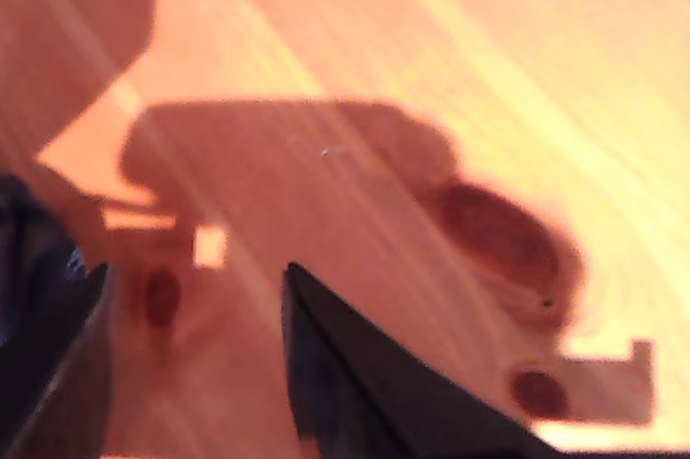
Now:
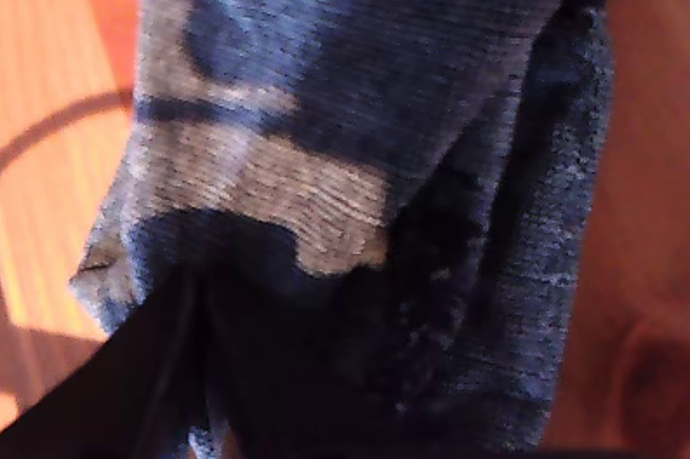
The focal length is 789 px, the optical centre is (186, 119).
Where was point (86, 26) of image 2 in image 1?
out of view
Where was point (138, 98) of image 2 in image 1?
out of view
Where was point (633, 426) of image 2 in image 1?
[151, 314]
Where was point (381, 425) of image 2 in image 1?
on the gripper
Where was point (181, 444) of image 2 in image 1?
on the gripper
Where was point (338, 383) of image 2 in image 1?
on the gripper
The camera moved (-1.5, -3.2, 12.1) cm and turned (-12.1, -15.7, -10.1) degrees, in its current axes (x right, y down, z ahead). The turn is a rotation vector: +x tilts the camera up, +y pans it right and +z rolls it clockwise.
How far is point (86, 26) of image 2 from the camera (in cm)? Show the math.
Match in image 1: out of view, so can't triangulate
Depth by eye ≈ 16.0 cm
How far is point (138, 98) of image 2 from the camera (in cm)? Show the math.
Match in image 1: out of view, so can't triangulate
Depth by eye ≈ 12.7 cm
